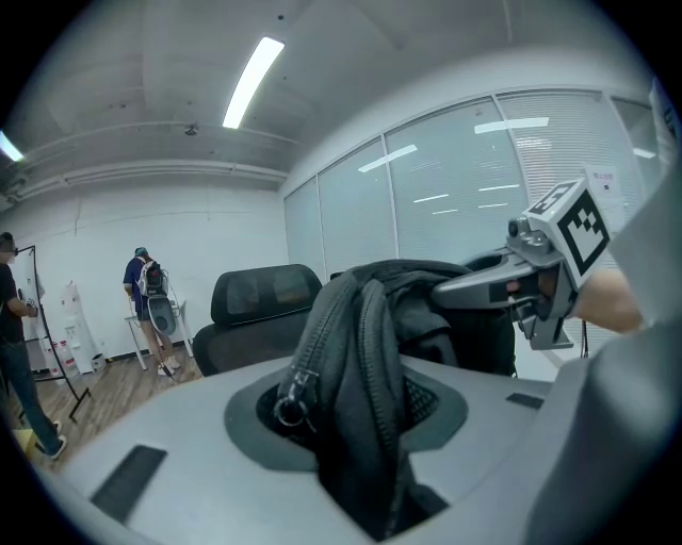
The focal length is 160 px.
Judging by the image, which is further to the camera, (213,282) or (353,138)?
(213,282)

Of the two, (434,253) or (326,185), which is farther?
(326,185)

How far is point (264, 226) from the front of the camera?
9.198ft

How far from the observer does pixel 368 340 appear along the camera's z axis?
87 millimetres

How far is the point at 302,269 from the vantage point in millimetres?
543

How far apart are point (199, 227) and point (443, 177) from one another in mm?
3300

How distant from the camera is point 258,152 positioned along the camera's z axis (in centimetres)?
226.0

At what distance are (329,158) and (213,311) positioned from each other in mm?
2137

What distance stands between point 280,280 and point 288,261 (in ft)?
8.59

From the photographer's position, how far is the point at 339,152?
1.67m

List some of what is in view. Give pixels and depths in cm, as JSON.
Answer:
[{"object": "chair", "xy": [256, 314], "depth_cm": 45.3}]

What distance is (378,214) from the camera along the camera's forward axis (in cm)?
148.6

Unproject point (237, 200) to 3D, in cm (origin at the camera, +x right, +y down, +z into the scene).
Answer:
(-185.9, -130.9, 245.9)

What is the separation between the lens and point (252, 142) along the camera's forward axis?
1.99 meters

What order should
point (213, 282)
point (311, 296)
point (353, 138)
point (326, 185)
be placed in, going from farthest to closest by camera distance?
point (213, 282), point (326, 185), point (353, 138), point (311, 296)

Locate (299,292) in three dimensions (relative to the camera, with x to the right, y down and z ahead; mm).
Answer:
(-136, 65, 528)

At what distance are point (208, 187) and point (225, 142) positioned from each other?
82.4 cm

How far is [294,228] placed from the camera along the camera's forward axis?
8.631 ft
